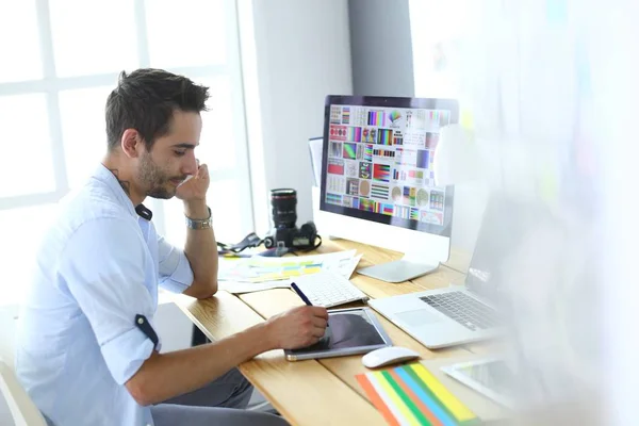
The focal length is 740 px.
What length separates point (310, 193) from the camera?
9.00 feet

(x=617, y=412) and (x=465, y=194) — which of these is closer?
(x=617, y=412)

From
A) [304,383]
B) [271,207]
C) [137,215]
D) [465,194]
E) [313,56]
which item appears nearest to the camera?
[465,194]

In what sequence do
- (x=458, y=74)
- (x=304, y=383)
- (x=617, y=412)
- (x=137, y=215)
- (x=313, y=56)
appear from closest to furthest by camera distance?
(x=617, y=412) < (x=458, y=74) < (x=304, y=383) < (x=137, y=215) < (x=313, y=56)

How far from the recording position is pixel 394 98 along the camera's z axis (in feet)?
6.03

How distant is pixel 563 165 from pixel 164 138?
131cm

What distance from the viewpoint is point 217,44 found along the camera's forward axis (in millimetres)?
2752

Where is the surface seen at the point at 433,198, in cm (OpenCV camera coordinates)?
(27, -3, 174)

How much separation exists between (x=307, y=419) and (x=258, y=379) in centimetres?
19

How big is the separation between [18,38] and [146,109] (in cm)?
122

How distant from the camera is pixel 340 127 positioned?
2016mm

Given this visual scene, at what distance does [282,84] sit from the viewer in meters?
2.65

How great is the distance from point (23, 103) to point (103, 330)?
1.49m

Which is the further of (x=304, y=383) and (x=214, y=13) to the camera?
(x=214, y=13)

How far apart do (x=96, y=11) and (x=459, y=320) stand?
1877mm

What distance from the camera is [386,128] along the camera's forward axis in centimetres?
188

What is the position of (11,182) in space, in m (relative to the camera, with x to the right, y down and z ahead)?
(-1.04, -0.10, 2.50)

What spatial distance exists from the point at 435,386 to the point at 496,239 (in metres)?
0.83

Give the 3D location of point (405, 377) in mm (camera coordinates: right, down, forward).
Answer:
(142, 272, 1226)

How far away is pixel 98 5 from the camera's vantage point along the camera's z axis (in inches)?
100

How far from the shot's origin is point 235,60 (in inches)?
109

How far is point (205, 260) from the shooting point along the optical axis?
1826 millimetres

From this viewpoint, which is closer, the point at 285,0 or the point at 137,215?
the point at 137,215
